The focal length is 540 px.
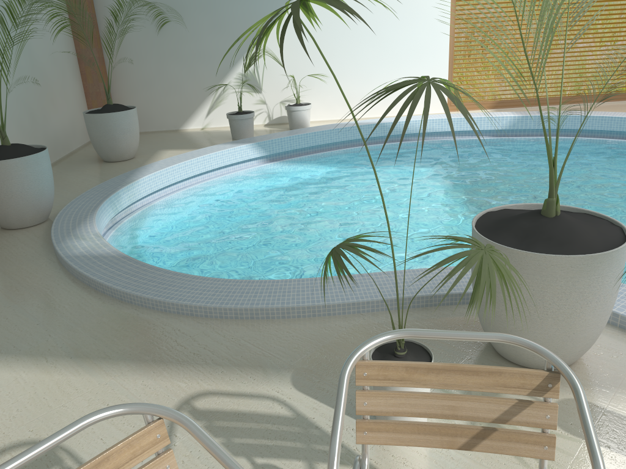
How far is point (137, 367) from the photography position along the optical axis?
8.95 feet

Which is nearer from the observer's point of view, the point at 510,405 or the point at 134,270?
the point at 510,405

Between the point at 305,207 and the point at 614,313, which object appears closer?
the point at 614,313

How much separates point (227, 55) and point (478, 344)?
7.01m

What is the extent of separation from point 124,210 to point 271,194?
1.60 m

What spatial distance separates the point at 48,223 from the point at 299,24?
4214mm

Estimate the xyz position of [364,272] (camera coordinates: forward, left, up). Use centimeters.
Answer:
(419, -40, -29)

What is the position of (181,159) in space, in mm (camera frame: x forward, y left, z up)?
(6630, 1604, 923)

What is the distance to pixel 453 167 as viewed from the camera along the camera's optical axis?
22.4ft

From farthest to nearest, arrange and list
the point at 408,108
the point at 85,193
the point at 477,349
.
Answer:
the point at 408,108, the point at 85,193, the point at 477,349

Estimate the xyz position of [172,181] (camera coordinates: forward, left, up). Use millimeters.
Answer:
(6377, 1650, 629)

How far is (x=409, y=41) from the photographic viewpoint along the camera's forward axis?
852 cm

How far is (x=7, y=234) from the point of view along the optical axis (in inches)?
185

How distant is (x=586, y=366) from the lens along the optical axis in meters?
2.53

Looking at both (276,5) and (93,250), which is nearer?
(93,250)

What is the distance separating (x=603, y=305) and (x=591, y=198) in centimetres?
359

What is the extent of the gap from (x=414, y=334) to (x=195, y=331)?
69.6 inches

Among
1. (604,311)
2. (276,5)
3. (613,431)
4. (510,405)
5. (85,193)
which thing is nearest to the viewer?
(510,405)

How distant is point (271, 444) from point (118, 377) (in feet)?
3.07

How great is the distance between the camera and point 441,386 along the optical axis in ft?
4.94

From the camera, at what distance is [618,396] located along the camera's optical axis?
7.64ft

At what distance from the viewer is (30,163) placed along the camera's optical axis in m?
4.59

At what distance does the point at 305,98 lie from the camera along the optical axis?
8782 millimetres
